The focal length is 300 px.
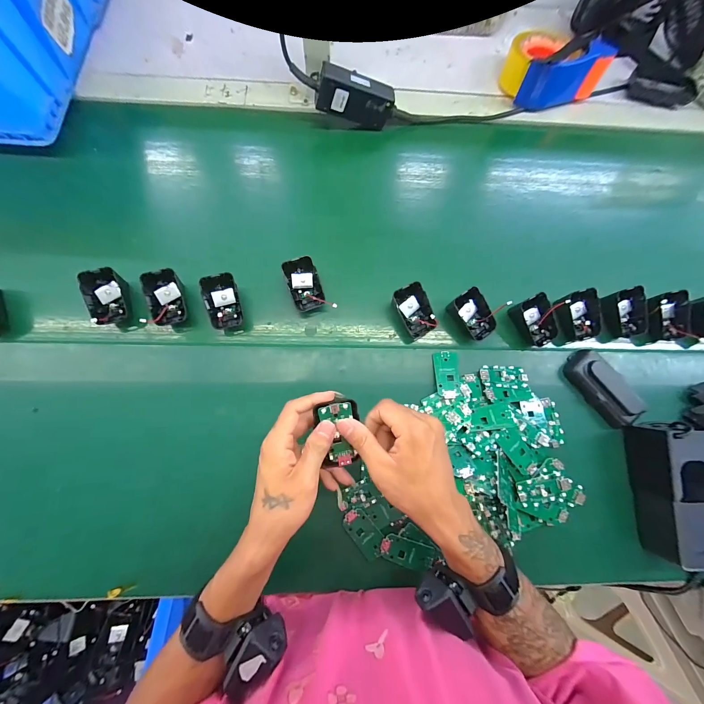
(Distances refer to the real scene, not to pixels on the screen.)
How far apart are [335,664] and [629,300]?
553 millimetres

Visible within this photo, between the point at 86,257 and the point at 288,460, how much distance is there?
765 mm

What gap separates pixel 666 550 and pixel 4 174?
1.212m

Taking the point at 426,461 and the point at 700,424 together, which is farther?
the point at 700,424

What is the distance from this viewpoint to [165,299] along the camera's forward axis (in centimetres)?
39.6

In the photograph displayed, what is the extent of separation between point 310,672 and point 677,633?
824 millimetres

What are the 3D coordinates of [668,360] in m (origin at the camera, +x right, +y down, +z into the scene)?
(0.456, 0.012, 0.426)

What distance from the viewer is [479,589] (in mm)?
264

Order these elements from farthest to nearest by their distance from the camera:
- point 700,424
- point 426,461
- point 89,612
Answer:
point 89,612 → point 700,424 → point 426,461

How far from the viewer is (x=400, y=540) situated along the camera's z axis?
1.170ft

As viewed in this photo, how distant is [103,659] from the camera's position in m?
0.470

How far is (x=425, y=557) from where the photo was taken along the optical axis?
1.152 ft

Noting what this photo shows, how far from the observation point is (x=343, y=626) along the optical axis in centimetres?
27.9

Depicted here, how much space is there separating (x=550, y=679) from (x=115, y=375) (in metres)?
0.553

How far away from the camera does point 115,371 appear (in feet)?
1.248

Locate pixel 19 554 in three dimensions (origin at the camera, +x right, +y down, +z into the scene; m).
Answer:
(-0.400, 0.244, 0.356)

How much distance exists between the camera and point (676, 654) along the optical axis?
1.973 feet

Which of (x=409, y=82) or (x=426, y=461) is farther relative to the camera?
(x=409, y=82)

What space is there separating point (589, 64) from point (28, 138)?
33.42 inches

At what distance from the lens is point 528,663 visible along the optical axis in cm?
26.9

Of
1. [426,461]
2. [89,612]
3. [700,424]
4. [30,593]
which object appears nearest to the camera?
[426,461]

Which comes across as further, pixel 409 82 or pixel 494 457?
pixel 409 82

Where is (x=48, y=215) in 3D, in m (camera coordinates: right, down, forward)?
(-0.633, -0.285, 0.617)
